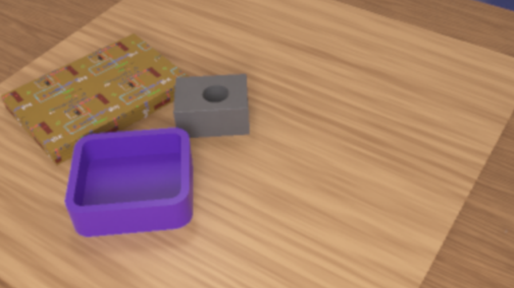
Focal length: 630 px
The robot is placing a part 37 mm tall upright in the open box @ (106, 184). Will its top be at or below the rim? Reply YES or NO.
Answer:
NO
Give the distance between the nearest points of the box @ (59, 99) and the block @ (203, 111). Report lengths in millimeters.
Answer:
5
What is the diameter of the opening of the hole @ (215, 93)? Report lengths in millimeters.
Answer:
22
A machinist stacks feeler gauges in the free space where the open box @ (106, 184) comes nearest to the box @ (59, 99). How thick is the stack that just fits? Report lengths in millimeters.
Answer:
14
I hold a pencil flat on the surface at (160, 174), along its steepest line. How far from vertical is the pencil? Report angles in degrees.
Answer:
90
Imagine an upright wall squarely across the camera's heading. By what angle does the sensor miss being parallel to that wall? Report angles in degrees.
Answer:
45
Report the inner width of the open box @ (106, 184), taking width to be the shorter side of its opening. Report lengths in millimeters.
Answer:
66
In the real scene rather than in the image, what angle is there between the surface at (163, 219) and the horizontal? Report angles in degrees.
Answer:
90
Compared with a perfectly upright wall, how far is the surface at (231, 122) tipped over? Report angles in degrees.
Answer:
0
